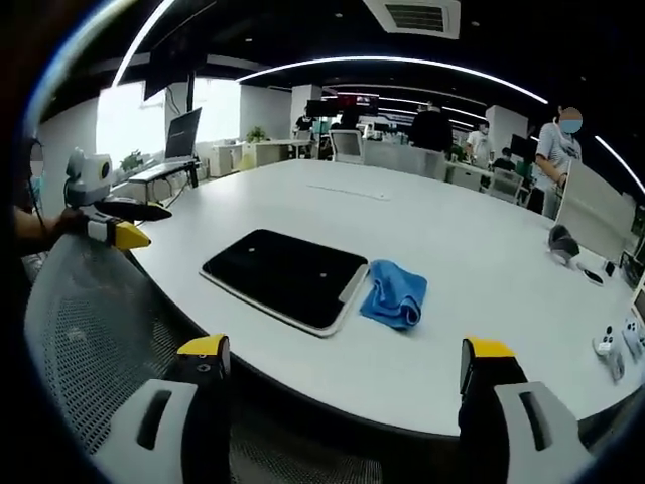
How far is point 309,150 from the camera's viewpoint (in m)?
4.525

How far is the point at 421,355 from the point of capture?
189 mm

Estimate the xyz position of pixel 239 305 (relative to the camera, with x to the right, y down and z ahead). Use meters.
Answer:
(-0.120, 0.075, 0.240)

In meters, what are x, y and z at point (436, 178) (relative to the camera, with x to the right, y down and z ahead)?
(0.849, -0.548, 1.565)

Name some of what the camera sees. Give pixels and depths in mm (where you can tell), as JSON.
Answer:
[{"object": "mirror", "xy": [285, 277]}, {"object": "cleaning cloth", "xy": [395, 294], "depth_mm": 239}]

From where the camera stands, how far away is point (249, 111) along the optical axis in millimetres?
4701

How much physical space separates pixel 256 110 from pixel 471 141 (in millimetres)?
5477

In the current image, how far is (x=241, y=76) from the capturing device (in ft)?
12.598

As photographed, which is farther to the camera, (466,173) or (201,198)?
(466,173)

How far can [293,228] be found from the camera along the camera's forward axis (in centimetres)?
42.9

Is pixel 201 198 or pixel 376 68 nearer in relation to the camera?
pixel 201 198

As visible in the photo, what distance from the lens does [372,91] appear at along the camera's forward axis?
5269mm

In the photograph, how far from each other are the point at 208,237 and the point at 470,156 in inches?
164.60

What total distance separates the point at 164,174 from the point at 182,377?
92.2 centimetres

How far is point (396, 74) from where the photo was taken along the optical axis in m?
4.001

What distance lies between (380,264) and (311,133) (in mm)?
4721

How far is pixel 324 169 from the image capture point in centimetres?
102.1

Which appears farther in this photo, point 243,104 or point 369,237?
point 243,104
